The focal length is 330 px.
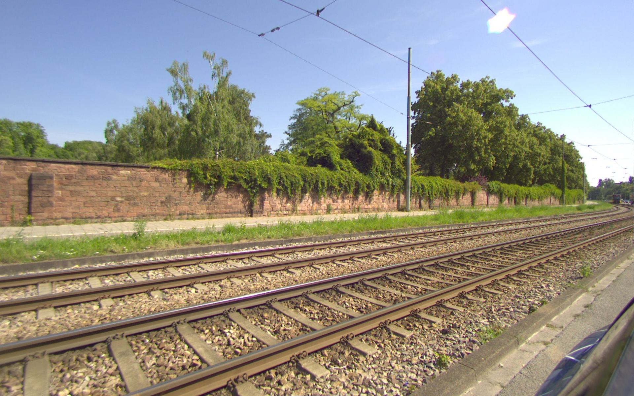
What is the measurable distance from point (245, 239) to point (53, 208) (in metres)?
6.96

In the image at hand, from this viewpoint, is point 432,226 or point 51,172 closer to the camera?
point 51,172

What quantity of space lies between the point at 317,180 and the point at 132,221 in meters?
9.10

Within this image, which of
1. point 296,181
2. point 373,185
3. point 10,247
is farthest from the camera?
point 373,185

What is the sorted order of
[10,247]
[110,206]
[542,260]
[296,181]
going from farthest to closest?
[296,181], [110,206], [542,260], [10,247]

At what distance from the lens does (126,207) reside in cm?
1216

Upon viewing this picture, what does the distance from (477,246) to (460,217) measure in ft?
25.2

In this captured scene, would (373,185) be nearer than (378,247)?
No

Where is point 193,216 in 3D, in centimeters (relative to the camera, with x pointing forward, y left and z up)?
(1373, 499, -92)

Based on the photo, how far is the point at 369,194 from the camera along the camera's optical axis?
21.6 m

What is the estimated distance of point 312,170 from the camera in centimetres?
1798

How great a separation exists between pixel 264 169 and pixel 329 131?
24.3m

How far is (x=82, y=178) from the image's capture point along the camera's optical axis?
11266 millimetres

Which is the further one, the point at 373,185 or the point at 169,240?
the point at 373,185

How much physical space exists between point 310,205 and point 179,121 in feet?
74.1

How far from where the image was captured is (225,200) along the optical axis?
1466 centimetres

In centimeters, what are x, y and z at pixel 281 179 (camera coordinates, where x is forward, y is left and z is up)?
(1628, 157, 70)

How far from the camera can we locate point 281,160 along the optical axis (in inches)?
710

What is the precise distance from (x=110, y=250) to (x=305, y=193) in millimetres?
11527

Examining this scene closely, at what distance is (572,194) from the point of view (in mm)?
65850

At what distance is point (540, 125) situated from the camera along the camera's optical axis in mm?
61857

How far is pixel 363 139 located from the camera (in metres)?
21.8

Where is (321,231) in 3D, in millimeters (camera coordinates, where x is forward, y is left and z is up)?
(10678, -271, -1184)
